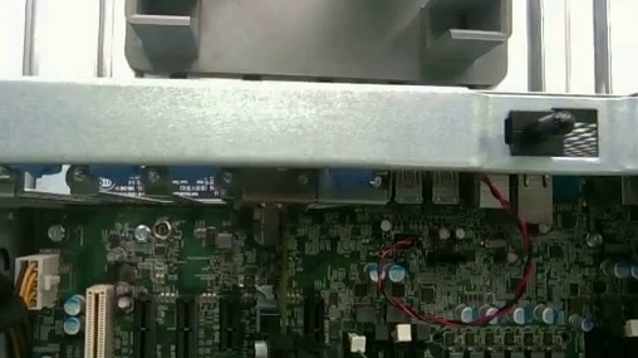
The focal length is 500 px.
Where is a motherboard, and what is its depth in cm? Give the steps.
Location: (201, 283)
Edge pixels: (54, 307), (628, 316)
Apparent size = sqrt((628 - 54)^2 + (316 - 307)^2) = 574 px
Physical size: about 28.7 cm
Depth = focal length * physical size / apparent size = 500 * 28.7 / 574 = 25.0 cm
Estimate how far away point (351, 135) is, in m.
0.097
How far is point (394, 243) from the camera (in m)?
0.245
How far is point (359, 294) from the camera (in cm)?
24.4
